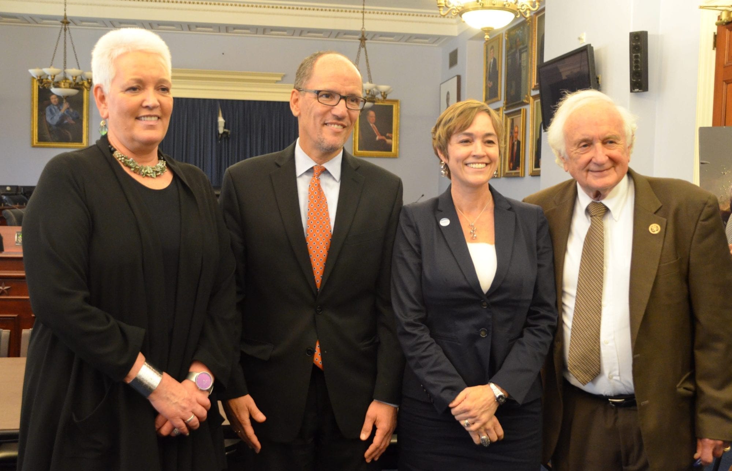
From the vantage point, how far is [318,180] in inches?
88.7

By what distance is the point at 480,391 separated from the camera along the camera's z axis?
2.03 meters

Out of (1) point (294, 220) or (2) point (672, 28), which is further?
(2) point (672, 28)

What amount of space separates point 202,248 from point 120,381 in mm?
416

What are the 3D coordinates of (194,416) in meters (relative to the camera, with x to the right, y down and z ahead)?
(-0.47, 0.49, 1.80)

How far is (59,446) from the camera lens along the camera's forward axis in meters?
1.65

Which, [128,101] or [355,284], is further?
[355,284]

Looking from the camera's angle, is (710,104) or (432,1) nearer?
(710,104)

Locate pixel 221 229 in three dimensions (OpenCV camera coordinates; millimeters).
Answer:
(-443, -20, 2020)

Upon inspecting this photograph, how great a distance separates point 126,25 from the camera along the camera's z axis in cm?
1106

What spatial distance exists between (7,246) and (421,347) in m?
4.78

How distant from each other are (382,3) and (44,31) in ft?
19.0

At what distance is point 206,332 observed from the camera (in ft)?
6.31

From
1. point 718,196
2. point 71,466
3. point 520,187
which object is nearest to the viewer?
point 71,466

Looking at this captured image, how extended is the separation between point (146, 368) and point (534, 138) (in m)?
7.29

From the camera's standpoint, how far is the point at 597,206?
2.22m

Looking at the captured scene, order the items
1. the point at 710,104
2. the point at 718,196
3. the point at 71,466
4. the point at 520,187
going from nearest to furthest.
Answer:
the point at 71,466
the point at 718,196
the point at 710,104
the point at 520,187

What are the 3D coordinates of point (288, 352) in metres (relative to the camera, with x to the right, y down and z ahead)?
(-0.25, 0.38, 2.13)

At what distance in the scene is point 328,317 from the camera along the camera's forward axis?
2.15 meters

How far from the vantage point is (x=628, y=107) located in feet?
18.2

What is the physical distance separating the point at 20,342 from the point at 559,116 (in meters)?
4.05

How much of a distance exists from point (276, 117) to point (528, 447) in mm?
10502

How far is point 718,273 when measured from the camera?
206cm
